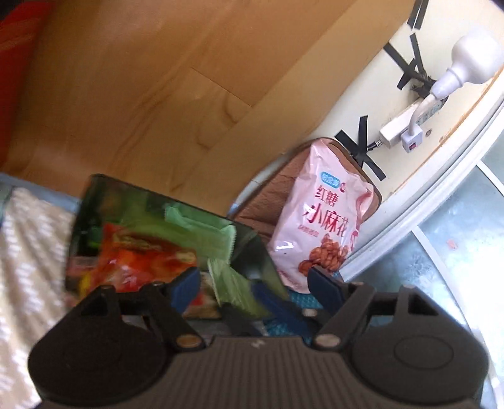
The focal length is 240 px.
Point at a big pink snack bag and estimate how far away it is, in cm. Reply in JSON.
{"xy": [329, 199], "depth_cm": 34.0}
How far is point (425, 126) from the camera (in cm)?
40.7
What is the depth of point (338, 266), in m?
0.39
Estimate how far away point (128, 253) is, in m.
0.16
